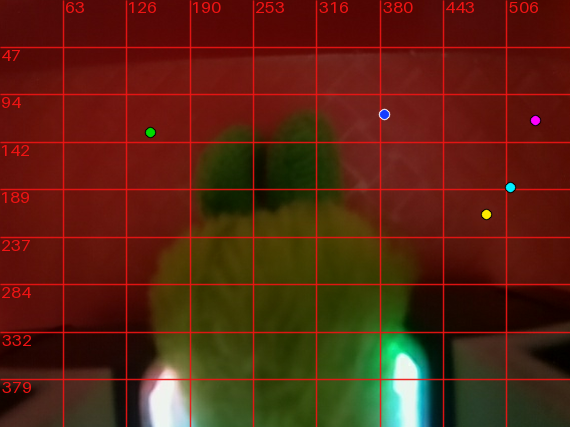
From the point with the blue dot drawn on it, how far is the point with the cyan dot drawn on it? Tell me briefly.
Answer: About 3.0 cm.
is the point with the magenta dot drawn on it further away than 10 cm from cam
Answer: No.
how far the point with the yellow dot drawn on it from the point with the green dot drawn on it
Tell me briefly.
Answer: About 6.7 cm apart.
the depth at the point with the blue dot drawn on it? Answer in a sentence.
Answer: It's about 6.2 cm away.
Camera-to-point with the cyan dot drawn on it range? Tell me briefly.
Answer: 6.5 cm, roughly.
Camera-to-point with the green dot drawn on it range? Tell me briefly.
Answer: About 6.1 cm from the camera.
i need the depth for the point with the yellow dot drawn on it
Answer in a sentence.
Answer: It's 6.6 cm away.
